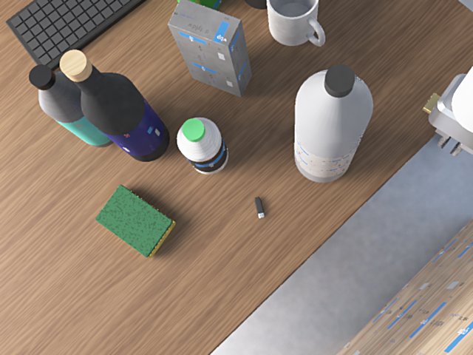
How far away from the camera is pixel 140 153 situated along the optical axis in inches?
31.64

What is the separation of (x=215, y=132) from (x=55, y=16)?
15.55 inches

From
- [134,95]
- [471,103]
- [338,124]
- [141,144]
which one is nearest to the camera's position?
[471,103]

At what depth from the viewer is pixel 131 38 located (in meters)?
0.906

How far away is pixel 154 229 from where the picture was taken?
805 millimetres

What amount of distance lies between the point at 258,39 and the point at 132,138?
11.55 inches

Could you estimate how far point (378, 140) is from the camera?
0.824 metres

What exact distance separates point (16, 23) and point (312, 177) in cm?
58.0

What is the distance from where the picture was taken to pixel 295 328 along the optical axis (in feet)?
5.023

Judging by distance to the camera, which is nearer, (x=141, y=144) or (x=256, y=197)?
(x=141, y=144)

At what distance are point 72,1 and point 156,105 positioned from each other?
243 millimetres

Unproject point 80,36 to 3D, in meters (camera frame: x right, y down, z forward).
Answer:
(-0.267, -0.241, 0.898)

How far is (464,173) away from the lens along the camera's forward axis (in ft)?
5.162

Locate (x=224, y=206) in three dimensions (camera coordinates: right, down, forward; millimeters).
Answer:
(-19, 46, 828)

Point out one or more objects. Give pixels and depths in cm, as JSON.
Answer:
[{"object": "box", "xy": [212, 46], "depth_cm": 70.3}, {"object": "bottle", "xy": [65, 104], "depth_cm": 70.4}]

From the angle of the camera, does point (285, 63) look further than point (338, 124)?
Yes

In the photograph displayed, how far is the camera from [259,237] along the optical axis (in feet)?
2.663

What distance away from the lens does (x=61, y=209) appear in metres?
0.854
